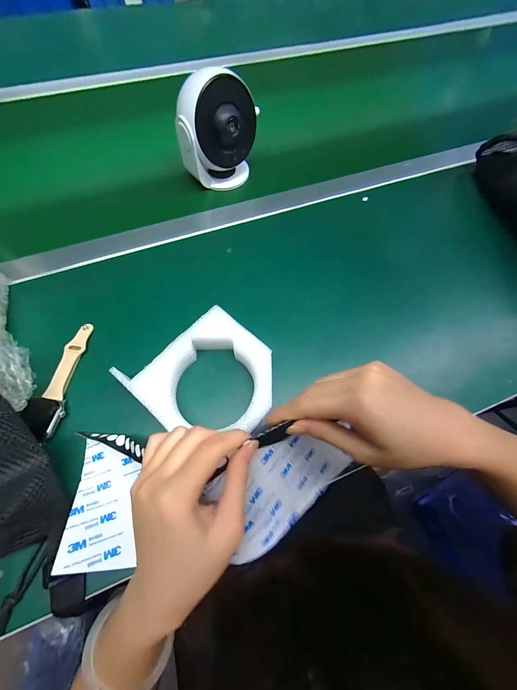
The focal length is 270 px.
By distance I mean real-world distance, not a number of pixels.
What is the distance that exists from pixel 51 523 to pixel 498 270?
609mm

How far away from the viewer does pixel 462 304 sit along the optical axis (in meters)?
0.43

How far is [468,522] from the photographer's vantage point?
44.3cm

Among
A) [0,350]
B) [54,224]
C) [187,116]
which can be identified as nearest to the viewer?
[0,350]

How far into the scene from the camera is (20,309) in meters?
0.33

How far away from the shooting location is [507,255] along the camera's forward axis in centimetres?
38.9

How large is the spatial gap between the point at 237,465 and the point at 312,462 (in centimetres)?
9.2

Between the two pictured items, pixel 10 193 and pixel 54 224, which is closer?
pixel 10 193

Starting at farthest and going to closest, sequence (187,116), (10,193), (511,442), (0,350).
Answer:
(10,193) > (187,116) > (0,350) > (511,442)

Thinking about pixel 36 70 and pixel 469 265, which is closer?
pixel 469 265

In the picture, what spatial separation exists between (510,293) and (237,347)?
15.69 inches

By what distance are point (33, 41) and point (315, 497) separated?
1219 millimetres

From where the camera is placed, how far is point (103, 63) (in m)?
0.80

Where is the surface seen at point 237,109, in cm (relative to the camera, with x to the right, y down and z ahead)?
(-2.8, -31.0, 34.9)

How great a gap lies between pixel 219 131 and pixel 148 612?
47.8 centimetres

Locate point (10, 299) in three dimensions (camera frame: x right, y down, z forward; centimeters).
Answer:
(-30.1, -5.5, 32.2)

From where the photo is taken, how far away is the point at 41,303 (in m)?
0.34

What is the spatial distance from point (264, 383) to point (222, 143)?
1.084 feet

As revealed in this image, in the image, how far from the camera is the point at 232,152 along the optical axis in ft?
1.23

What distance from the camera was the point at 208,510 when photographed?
0.16 m

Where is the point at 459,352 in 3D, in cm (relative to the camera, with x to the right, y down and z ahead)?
(33.9, 1.3, 44.8)

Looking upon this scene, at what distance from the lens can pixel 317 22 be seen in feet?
2.43

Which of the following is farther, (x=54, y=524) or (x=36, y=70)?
(x=36, y=70)
